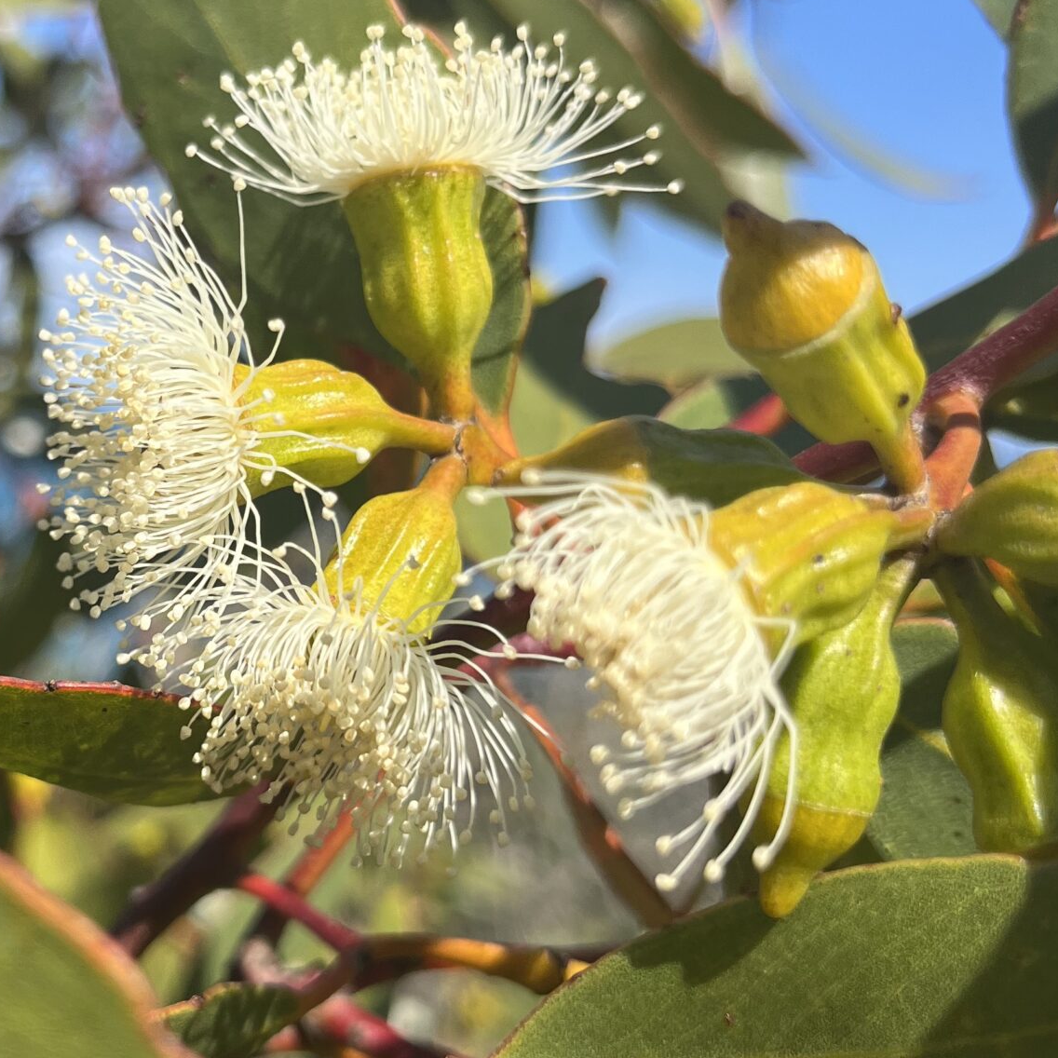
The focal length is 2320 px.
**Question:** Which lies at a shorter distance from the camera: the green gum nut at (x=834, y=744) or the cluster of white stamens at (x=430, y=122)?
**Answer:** Pretty sure it's the green gum nut.

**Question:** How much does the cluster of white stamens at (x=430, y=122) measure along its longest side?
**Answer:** Estimated 3.0 cm.

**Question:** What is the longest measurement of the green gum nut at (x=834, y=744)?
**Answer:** close to 2.1 cm

